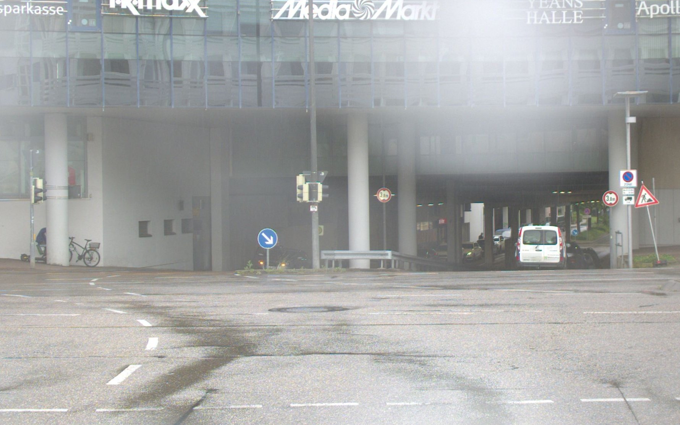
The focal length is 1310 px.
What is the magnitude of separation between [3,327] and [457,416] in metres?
9.84

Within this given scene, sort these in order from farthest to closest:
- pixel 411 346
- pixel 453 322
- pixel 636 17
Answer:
pixel 636 17
pixel 453 322
pixel 411 346

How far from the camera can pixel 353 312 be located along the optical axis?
1899 centimetres

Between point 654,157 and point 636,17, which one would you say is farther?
point 654,157

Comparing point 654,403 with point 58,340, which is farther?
point 58,340

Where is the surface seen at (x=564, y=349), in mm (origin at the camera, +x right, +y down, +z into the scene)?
(2311, 1396, 13501)

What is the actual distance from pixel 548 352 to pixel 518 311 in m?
5.81

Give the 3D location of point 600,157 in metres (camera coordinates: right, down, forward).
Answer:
(11.12, -2.32, 55.89)

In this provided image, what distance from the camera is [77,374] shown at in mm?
11928

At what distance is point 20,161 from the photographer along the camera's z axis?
48584 millimetres

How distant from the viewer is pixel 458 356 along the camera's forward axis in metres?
12.9

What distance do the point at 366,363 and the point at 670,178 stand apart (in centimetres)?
4496

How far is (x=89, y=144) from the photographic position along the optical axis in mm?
49465

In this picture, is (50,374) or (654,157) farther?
(654,157)

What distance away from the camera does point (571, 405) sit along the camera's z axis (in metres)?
9.56

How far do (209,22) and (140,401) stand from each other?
37.0 meters

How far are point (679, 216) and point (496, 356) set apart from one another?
44046 millimetres

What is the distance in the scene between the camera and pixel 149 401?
10035 millimetres

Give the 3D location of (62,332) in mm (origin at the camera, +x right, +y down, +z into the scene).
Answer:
(-3482, 1496, 16405)

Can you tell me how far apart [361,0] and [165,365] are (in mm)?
35249

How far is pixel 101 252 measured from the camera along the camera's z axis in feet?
163

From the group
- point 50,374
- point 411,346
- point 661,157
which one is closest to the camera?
point 50,374

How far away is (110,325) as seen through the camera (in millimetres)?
17565
